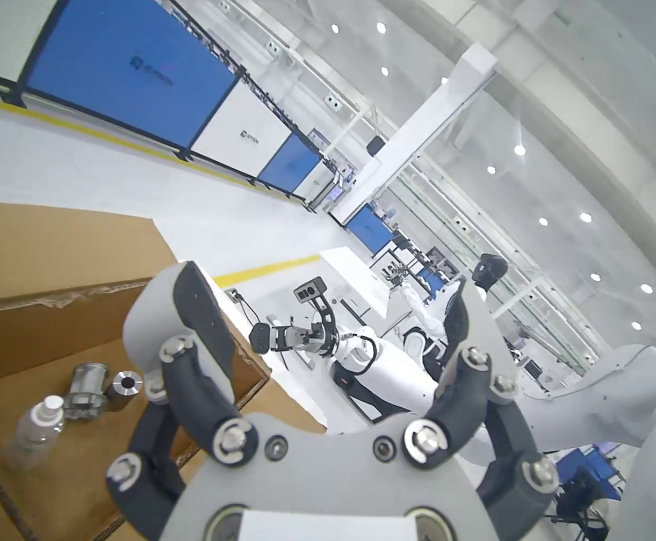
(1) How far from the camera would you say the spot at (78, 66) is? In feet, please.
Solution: 5.2 feet.
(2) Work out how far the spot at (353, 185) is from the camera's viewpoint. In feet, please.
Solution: 24.9 feet.
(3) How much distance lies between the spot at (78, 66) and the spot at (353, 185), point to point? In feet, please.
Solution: 21.6 feet.
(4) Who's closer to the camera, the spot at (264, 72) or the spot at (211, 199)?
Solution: The spot at (211, 199).
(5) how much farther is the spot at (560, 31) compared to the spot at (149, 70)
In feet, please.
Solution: 10.5 feet.
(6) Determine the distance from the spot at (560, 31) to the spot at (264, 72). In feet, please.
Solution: 25.7 feet.
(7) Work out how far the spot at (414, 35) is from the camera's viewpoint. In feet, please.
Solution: 22.8 feet.
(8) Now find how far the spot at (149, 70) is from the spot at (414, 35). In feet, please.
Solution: 27.0 feet.
